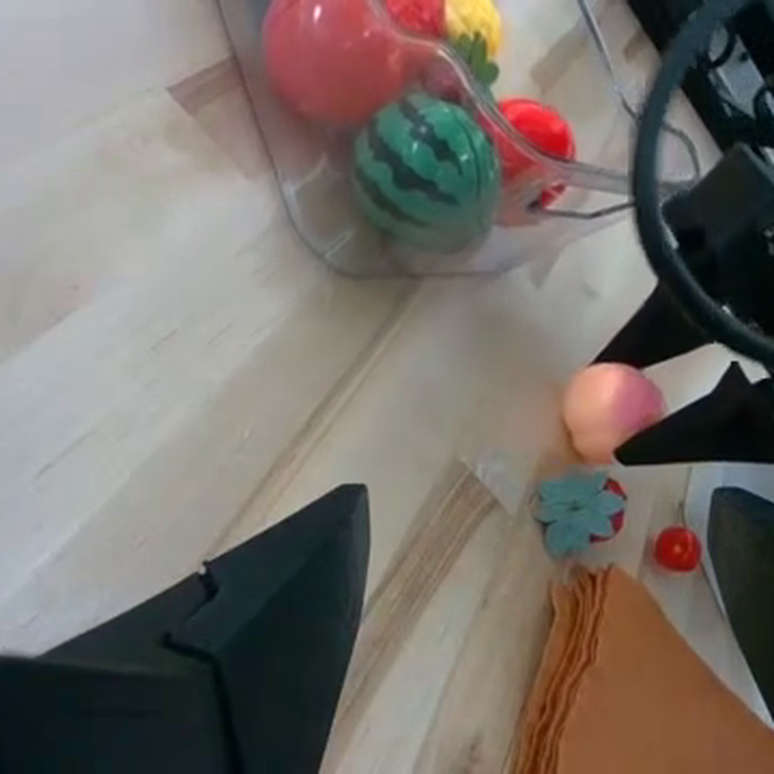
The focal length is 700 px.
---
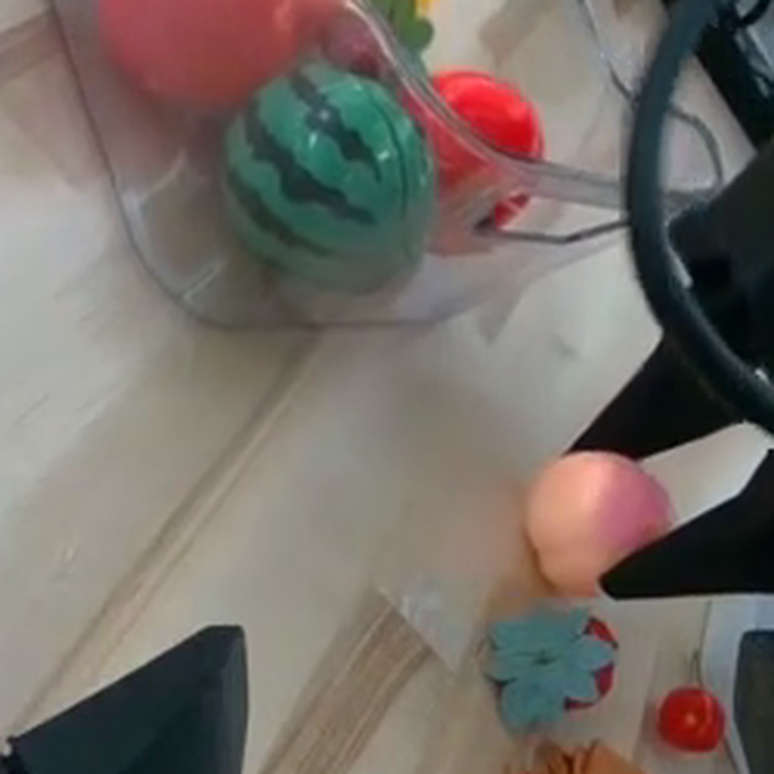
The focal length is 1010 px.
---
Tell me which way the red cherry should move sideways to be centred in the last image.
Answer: left
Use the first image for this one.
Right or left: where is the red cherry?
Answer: right
